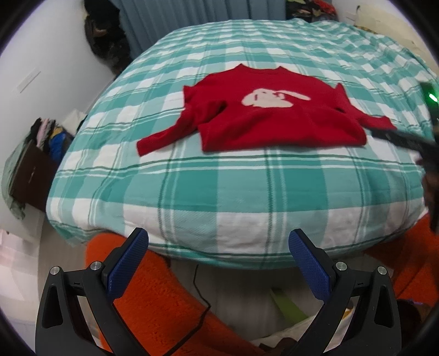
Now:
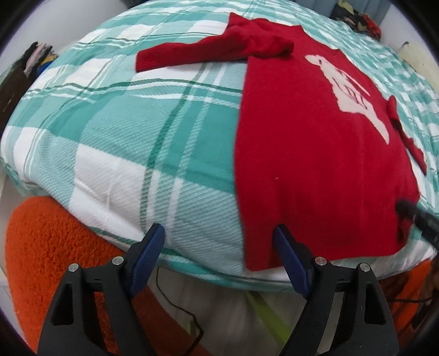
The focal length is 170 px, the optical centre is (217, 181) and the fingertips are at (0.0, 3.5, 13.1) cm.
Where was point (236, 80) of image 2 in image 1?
[193, 149]
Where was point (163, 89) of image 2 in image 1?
[157, 167]
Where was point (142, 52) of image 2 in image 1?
[139, 142]
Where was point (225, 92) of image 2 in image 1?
[187, 161]
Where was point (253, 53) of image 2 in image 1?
[199, 123]
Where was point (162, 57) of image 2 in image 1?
[151, 145]
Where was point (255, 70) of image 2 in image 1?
[204, 135]
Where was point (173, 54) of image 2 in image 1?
[156, 142]
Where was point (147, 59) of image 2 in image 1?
[143, 147]
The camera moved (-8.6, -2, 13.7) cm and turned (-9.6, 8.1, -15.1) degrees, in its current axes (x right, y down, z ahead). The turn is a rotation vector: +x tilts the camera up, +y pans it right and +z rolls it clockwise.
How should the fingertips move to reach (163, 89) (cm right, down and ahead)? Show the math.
Same point in image 1: (157, 167)
Lens distortion: significant, but it mostly cancels in the depth
Corrected for the turn = (157, 167) rotated by (9.6, -8.1, 15.1) degrees = (136, 116)
Shift in x = 136 - 163 = -27 px
Pixels from centre = 136 - 217 = -81 px
Depth = (focal length × move right - pixels from centre × move ahead) / shift = (170 × (-8.6) - (-81) × 13.7) / (-27) = (-1462 - (-1109.7)) / (-27) = -352.3 / (-27) = 13.0 cm
Right of the camera ≈ -4.8 cm
Down from the camera ≈ -8.1 cm
From the fingertips = (right, down, depth) - fingertips = (-4.8, -8.1, 13.0) - (0.0, 3.5, 13.1) = (-4.8, -11.6, -0.1) cm
Between the fingers? no
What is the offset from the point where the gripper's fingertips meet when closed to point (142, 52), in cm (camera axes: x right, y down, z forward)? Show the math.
Same point in image 1: (139, 142)
Lens distortion: too large to triangulate
Depth by eye ≈ 15.3 cm
Right of the camera ≈ -9.4 cm
Down from the camera ≈ -16.2 cm
From the fingertips = (right, down, depth) - fingertips = (-9.4, -16.2, 15.3) - (0.0, 3.5, 13.1) = (-9.4, -19.7, 2.2) cm
Between the fingers? no
